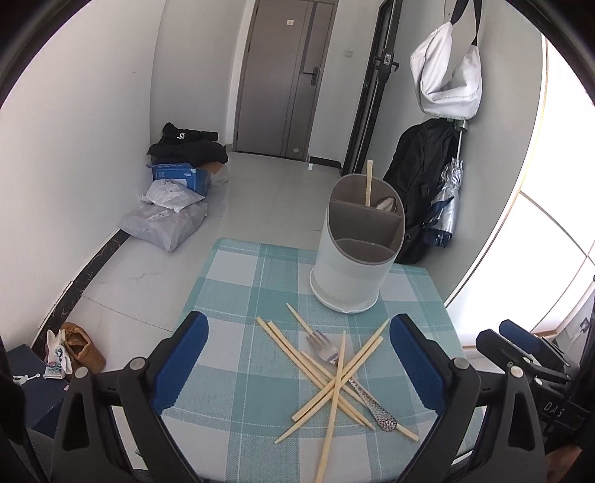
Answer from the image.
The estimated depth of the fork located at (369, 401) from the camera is 21.5 cm.
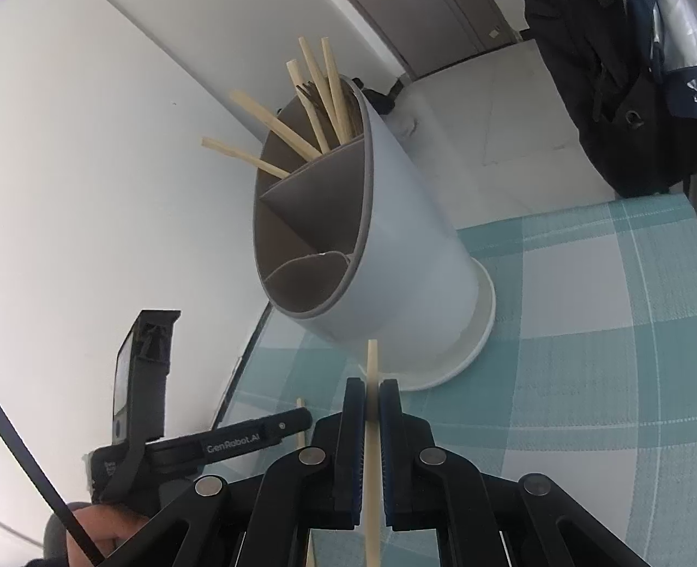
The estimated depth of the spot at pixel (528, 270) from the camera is 21.0 cm.
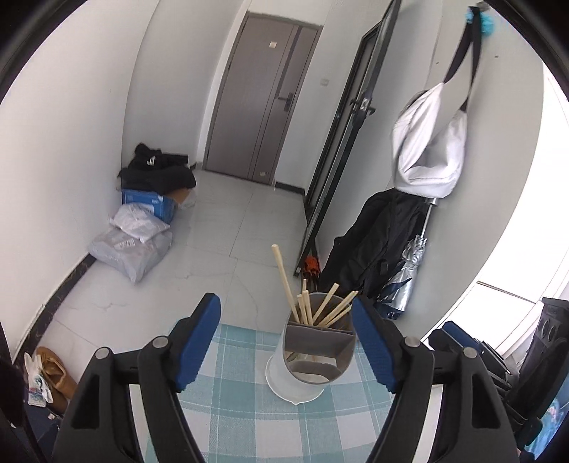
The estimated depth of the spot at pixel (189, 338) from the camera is 7.5 cm.
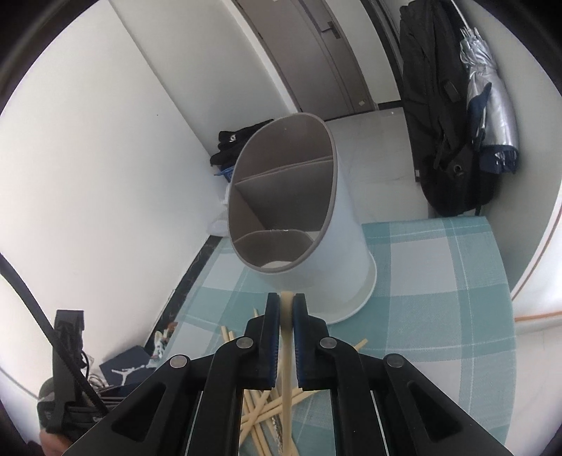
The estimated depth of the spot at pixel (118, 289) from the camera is 75.0 cm.
